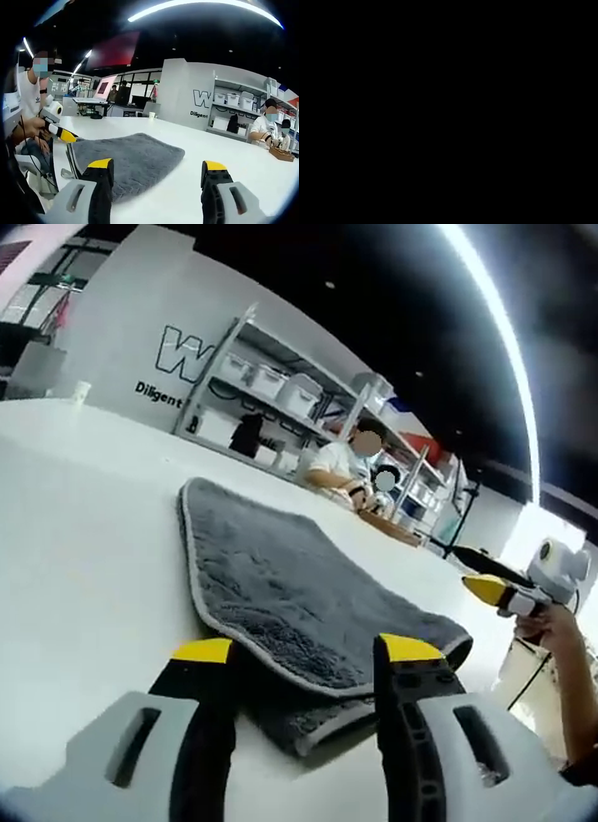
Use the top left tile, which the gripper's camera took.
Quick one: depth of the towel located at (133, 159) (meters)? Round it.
0.25
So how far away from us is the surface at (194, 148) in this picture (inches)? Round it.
18
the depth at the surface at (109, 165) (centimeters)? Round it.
9
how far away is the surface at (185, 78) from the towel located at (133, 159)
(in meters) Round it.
3.02
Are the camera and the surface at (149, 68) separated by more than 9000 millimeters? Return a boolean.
False
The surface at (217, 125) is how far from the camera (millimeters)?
1951
